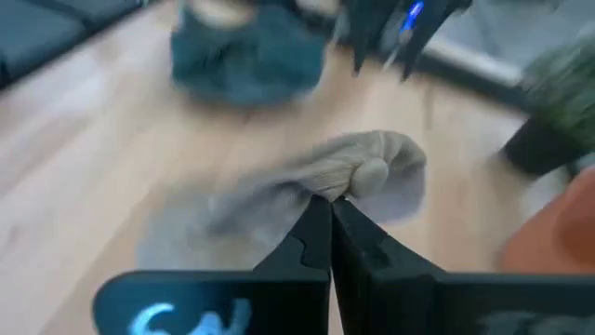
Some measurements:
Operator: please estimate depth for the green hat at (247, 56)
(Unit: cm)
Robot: roughly 44 cm
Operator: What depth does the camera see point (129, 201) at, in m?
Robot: roughly 0.26 m
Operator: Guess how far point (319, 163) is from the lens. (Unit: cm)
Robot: roughly 11 cm
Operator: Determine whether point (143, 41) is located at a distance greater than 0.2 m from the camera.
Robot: yes
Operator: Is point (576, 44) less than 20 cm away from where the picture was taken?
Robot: no
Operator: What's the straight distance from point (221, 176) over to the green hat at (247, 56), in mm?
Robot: roughly 213 mm
